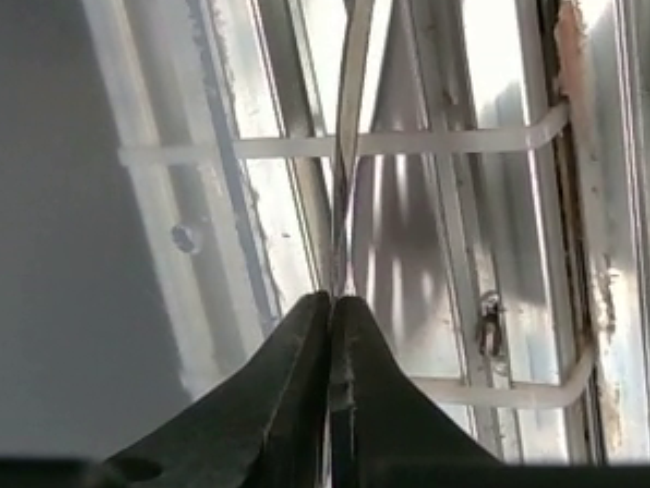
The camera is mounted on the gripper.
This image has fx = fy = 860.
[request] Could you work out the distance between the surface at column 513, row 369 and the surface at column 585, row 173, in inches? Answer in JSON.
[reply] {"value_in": 1.6}
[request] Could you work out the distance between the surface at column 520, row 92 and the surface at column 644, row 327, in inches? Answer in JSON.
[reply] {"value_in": 2.0}
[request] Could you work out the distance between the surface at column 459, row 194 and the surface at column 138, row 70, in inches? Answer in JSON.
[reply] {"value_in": 2.8}
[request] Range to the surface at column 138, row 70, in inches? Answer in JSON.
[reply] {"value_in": 6.8}
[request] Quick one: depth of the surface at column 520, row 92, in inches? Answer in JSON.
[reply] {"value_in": 5.5}
